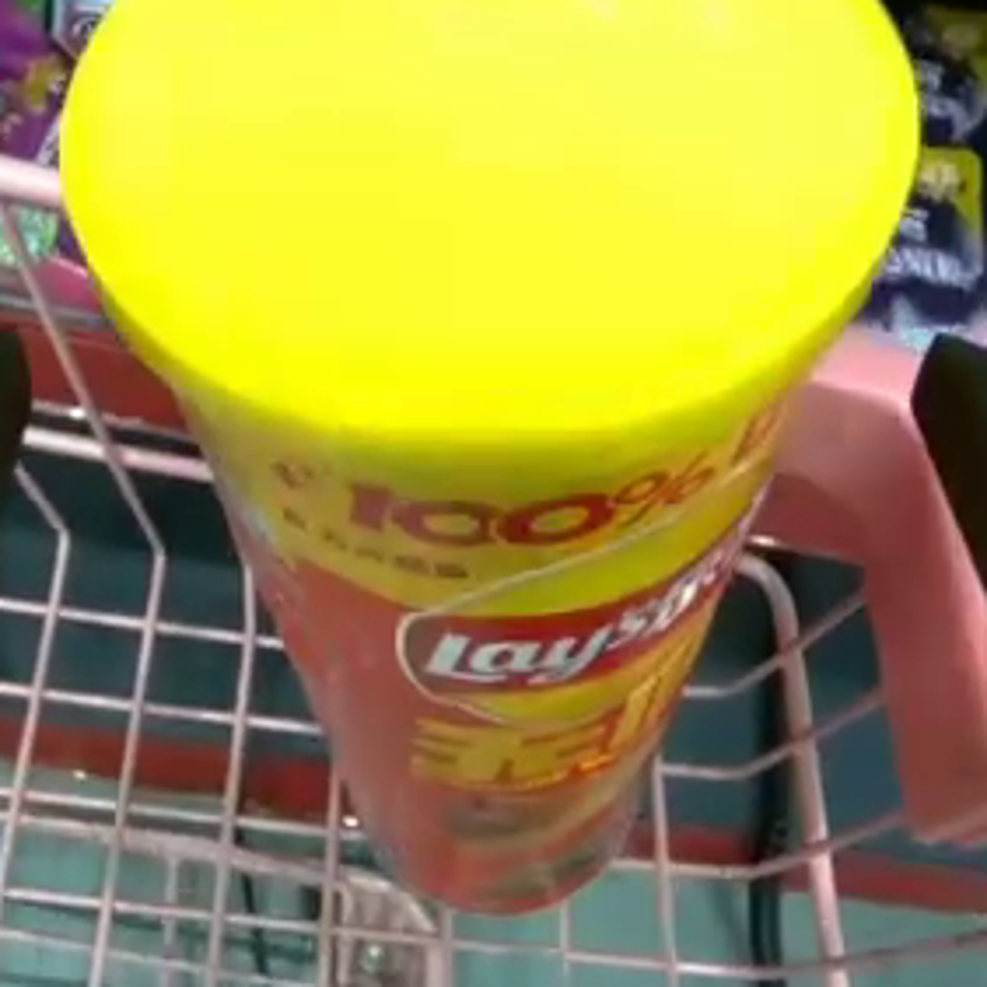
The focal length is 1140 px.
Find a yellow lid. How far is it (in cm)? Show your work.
Position in the image: (491, 120)
Endpoints: (64, 159), (917, 124)
Size in pixels = sqrt((917 - 64)^2 + (159 - 124)^2) = 854 px
Actual size ≈ 6.7 cm
Distance from the camera = focal length * actual size / size in pixels = 1140 * 6.7 / 854 = 8.9 cm
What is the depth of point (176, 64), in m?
0.090
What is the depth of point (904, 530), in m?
0.185
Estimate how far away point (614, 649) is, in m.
0.113
